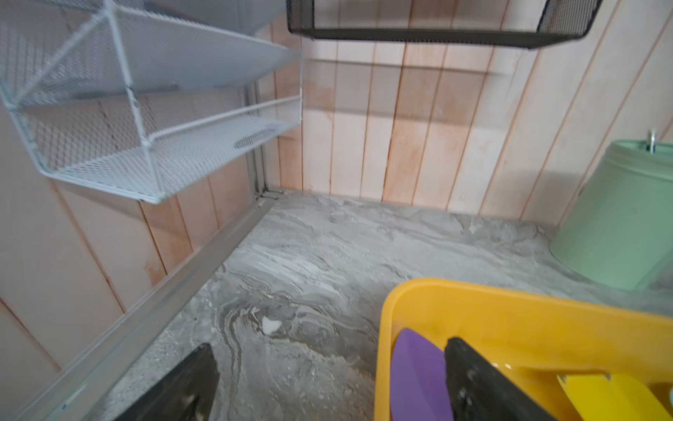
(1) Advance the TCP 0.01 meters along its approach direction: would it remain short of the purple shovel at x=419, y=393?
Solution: yes
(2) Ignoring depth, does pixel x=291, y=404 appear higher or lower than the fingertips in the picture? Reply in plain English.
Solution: In the picture, pixel x=291, y=404 appears lower than the fingertips.
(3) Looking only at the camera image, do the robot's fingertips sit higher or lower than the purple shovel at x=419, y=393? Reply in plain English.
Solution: In the camera image, the robot's fingertips appear higher than the purple shovel at x=419, y=393.
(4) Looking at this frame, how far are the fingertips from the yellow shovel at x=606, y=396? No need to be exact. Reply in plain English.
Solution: Straight-line range from the fingertips to the yellow shovel at x=606, y=396: 24 centimeters.
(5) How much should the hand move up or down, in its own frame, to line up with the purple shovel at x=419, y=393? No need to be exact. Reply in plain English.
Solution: The TCP, moving up or down in the end effector's frame to center on the purple shovel at x=419, y=393, needs to go 9 centimeters down.
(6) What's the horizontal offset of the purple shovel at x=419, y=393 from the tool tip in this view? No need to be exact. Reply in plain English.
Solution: The side offset from the fingertips to the purple shovel at x=419, y=393 works out to 6 centimeters to the right.
